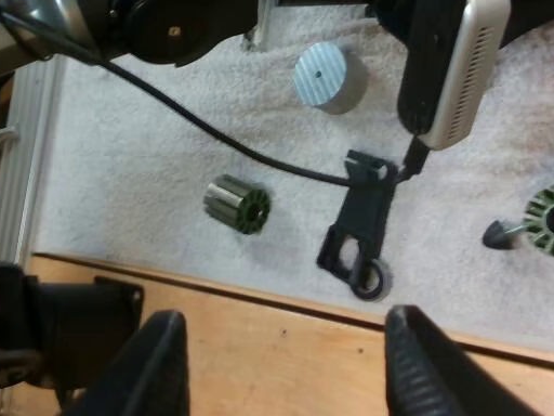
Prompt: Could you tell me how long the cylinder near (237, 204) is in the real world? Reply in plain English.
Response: Around 0.054 m, longest side.

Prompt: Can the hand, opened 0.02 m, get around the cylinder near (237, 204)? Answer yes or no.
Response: No

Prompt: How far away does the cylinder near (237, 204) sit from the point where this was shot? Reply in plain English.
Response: About 0.519 m from the camera.

